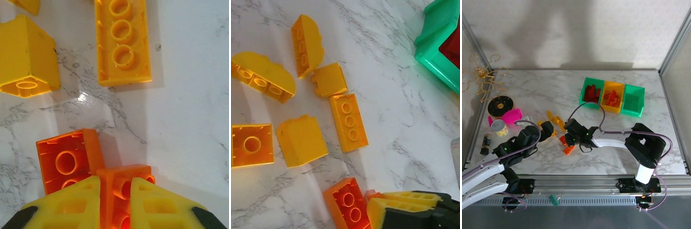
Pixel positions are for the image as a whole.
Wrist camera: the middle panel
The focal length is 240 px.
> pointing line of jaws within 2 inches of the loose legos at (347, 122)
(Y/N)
N
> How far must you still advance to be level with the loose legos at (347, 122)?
It's 6.2 inches.
